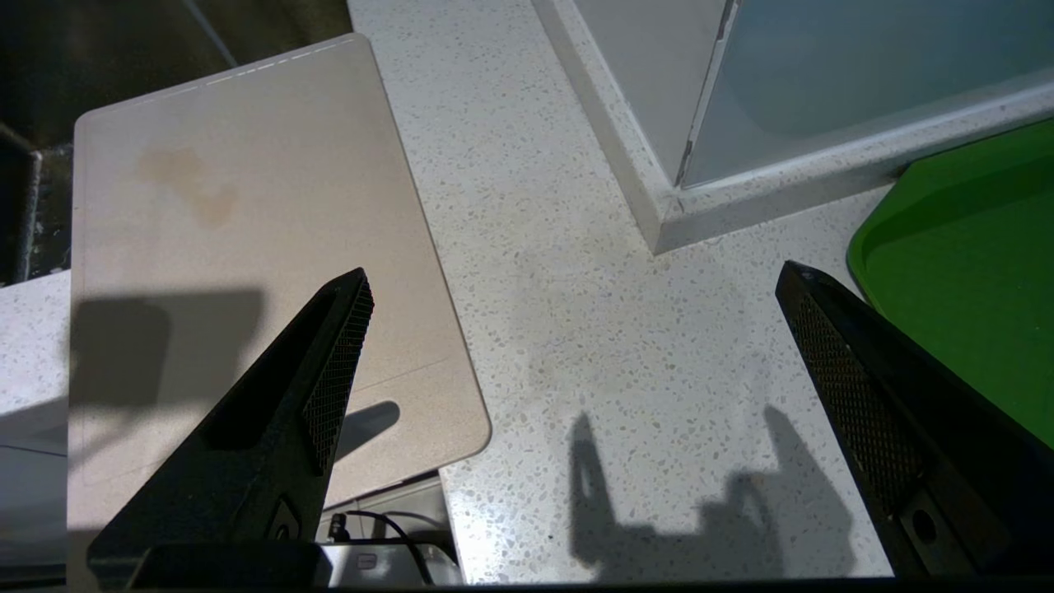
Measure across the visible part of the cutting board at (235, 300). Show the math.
Physical span ≈ 25.3 cm
Opposite edges: (69, 350), (432, 242)
Span in pixels = √((432 - 69)² + (350 - 242)²) = 379 px
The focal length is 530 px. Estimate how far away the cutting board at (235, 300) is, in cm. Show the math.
Depth = focal length · physical span / span in pixels = 530 · 25.3 / 379 = 35.4 cm
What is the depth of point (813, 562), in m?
0.274
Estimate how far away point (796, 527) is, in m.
0.282
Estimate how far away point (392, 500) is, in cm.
30.6
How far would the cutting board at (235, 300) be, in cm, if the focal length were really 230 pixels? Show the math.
Depth = focal length · physical span / span in pixels = 230 · 25.3 / 379 = 15.4 cm
